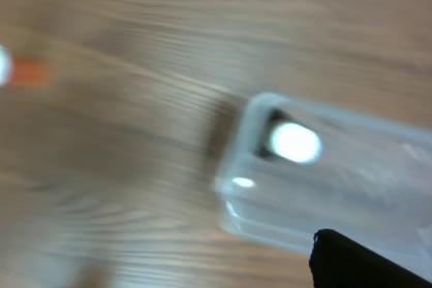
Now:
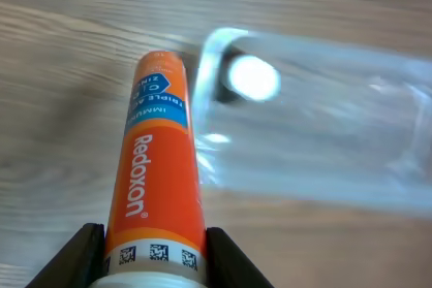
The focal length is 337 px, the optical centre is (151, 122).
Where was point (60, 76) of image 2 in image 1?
[106, 113]
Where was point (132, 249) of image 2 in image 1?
moved
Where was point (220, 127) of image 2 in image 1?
[254, 176]
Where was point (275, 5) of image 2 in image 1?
[316, 67]
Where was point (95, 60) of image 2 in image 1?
[140, 101]
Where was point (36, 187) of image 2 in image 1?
[70, 213]
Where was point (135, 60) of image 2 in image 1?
[177, 104]
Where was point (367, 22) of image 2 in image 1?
[406, 91]
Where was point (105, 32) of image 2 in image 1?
[153, 77]
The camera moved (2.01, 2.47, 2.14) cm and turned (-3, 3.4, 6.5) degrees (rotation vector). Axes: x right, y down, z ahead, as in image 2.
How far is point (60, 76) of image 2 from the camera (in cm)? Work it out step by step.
Match in image 1: (106, 113)
Lens distortion: small
Without the rotation = (106, 113) rotated by (3, -3.4, -6.5) degrees = (84, 102)
Disparity in y = 102 - 76 = 26 px
Pixels from centre = 102 - 122 = -20 px
Depth = (focal length · move down - pixels from centre · move ahead) / disparity = (337 · 2.47 - (-20) · 2.14) / 26 = (832.39 - (-42.8)) / 26 = 875.19 / 26 = 33.7 cm
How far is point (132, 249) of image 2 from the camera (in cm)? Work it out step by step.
Match in image 1: it moved, so can't triangulate
Estimated depth ≈ 7.8 cm
